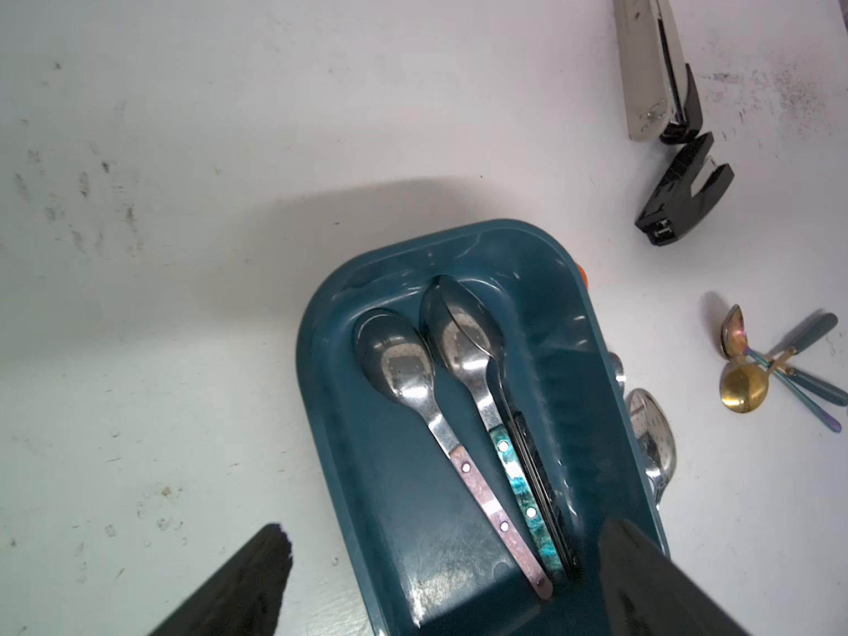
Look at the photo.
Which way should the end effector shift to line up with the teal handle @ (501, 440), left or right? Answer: right
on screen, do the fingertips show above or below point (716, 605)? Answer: above
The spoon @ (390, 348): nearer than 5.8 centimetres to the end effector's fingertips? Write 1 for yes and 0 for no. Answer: 0
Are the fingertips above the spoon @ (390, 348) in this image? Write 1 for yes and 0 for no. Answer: 0
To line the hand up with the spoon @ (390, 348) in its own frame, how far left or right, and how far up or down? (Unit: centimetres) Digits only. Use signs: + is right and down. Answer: [-3.6, 2.4]
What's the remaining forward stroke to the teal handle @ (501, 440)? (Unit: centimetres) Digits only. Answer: 12.7
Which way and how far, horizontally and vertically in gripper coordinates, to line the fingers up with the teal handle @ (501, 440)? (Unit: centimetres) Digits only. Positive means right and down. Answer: [3.4, 8.5]
